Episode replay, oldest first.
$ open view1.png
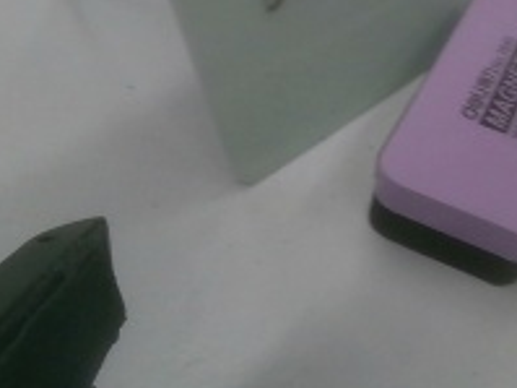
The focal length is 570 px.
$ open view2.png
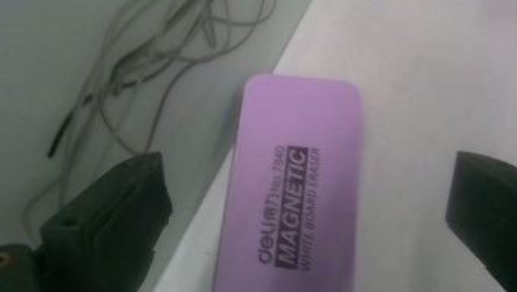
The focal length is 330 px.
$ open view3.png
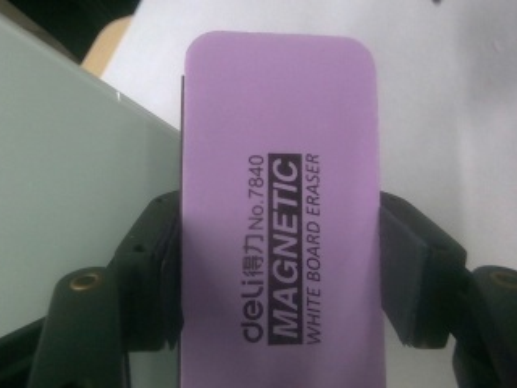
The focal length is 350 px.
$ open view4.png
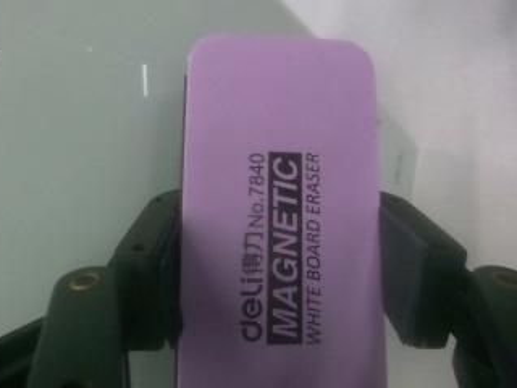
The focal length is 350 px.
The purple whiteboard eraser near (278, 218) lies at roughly 7.9 centimeters from the camera.
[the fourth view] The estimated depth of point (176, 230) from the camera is 7.6 centimeters.
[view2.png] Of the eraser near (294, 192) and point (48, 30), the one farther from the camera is the eraser near (294, 192).
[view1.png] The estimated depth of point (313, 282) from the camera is 16.4 centimeters.
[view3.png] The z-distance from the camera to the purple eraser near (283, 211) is 7.9 centimeters.
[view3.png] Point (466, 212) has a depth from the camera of 16.9 centimeters.
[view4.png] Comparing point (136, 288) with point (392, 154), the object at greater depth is point (392, 154).
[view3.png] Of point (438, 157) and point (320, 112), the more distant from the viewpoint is point (438, 157).
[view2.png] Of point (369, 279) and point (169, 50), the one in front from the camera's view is point (169, 50).
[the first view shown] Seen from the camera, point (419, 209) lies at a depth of 15.3 centimeters.
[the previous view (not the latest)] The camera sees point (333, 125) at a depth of 8.4 centimeters.
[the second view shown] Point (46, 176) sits 9.5 centimeters from the camera.
